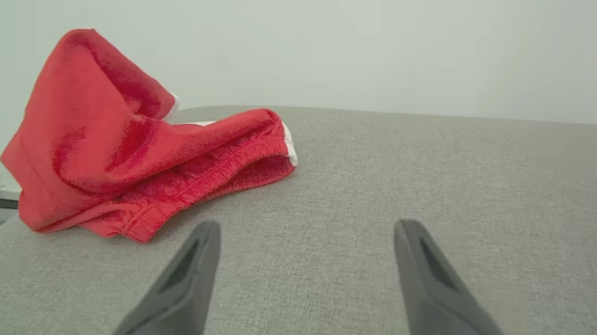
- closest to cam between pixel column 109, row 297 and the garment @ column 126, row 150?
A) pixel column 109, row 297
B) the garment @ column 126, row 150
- A
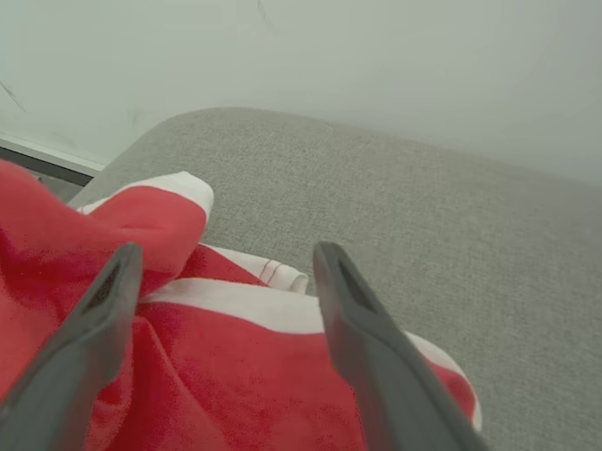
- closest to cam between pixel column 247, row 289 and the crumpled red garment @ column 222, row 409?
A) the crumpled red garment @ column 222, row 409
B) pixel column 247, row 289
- A
